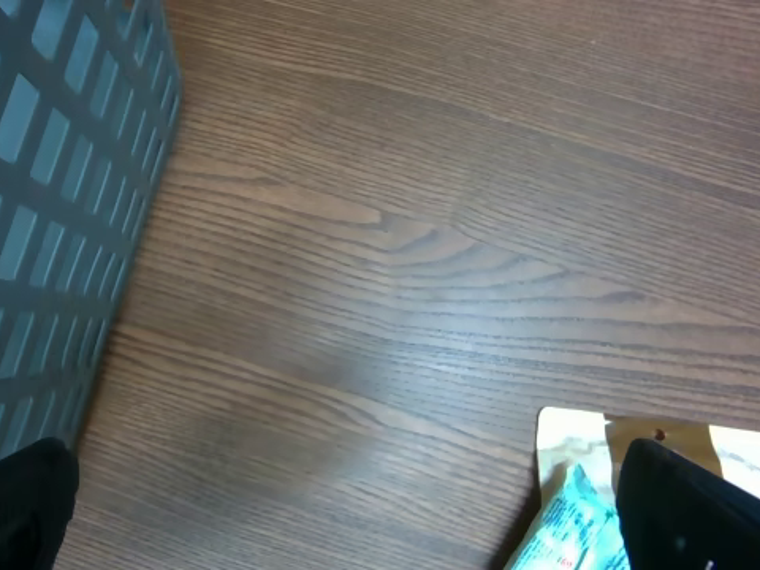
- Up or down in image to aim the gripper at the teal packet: down
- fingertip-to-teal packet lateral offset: right: 13.8 cm
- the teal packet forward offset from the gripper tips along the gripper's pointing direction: 13.2 cm
